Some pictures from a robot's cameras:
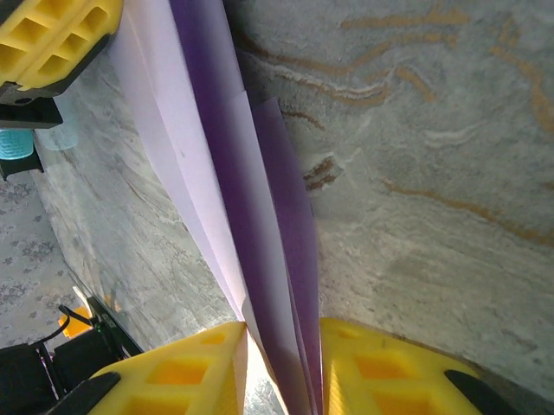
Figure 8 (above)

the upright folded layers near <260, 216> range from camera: 9.1 cm
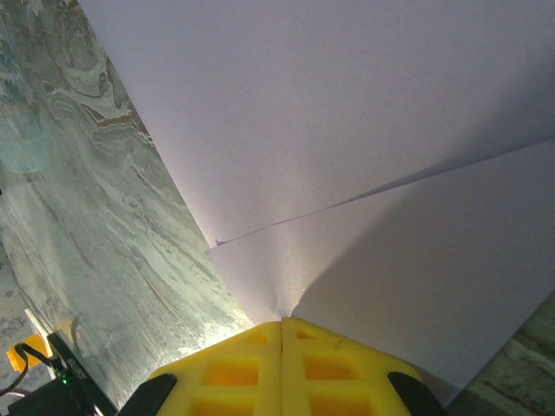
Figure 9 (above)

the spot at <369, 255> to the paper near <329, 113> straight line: 2.9 cm
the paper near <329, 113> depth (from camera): 6.4 cm
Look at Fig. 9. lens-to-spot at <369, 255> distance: 6.8 cm
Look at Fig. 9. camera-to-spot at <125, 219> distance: 15.2 cm
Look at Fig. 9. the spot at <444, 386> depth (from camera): 6.6 cm
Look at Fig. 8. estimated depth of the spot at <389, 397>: 5.8 cm
